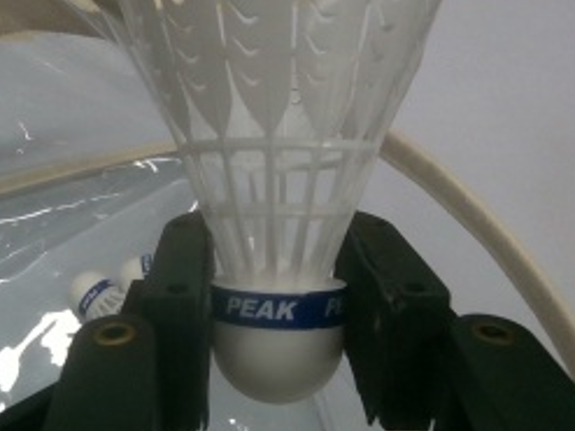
Prompt: Please tell me the depth of the surface at 403,422 as seen from the camera. In inches, please. Reply in plain English.
Response: The camera sees the surface at 403,422 at a depth of 3.2 in.

Prompt: Tell me how far into the scene the surface at 275,164 sits, measured from the camera. In inches, please. Reply in plain English.
Response: From the viewpoint of this photo, the surface at 275,164 is 3.1 in away.

Prompt: How far is the surface at 3,376 from me, looking through this camera in inches? Reply in plain English.
Response: The surface at 3,376 sits 10.4 in from the camera.

